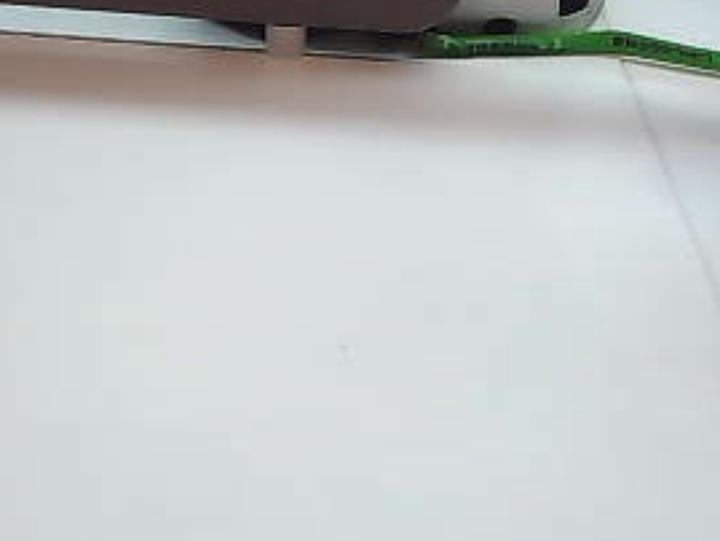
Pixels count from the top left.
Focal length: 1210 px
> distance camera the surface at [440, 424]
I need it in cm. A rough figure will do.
41
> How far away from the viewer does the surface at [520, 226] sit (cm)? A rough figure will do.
54
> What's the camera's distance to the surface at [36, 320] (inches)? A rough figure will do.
17
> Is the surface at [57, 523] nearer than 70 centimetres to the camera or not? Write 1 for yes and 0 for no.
1
